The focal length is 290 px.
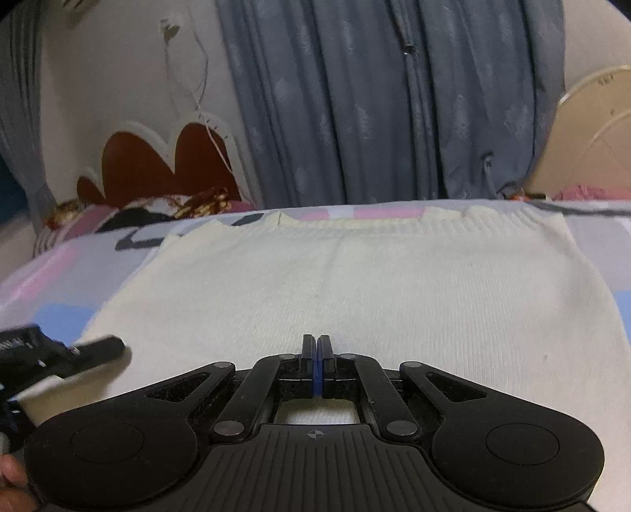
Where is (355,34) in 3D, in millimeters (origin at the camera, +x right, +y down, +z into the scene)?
(150, -878, 802)

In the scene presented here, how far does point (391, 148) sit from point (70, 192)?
2.146 m

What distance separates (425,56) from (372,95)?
0.266 m

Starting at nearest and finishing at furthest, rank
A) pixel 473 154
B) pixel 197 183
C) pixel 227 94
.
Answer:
pixel 473 154
pixel 227 94
pixel 197 183

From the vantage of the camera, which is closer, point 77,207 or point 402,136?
point 402,136

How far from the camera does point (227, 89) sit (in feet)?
3.553

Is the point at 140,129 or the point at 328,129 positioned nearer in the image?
the point at 328,129

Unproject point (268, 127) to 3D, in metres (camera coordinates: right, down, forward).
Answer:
(-0.188, -0.602, 1.086)

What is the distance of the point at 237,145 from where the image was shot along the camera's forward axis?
119.7 cm

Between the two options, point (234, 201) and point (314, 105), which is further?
point (234, 201)

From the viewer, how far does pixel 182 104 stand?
3.772 feet

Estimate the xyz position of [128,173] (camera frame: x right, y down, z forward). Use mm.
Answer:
(-1065, -577, 1364)

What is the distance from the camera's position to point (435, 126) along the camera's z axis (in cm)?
93.9

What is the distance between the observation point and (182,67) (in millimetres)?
1048

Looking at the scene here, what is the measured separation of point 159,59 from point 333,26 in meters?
0.906

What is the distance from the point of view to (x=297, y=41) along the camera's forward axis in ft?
2.757

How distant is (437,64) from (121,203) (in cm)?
178.6

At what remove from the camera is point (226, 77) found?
3.456 feet

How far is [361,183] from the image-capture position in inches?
44.37

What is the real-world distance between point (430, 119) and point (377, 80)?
0.815 ft

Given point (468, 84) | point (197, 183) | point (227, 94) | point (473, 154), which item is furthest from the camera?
point (197, 183)

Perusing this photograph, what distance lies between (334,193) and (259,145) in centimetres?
37.3

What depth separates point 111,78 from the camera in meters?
1.106
